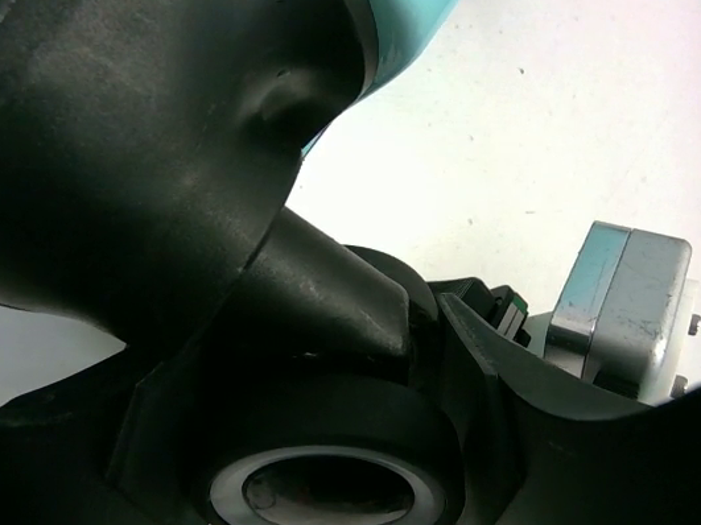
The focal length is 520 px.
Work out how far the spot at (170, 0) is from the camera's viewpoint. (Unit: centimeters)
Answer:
The camera is 7.3 cm from the spot at (170, 0).
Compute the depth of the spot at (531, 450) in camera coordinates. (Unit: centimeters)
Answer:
6.5 cm.
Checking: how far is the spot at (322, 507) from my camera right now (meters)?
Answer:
The camera is 0.103 m from the spot at (322, 507).
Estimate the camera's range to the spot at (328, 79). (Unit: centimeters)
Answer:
9.5 cm.
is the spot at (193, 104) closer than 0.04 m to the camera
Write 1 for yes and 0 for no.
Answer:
0
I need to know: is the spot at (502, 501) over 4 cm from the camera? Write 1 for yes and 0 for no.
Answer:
1
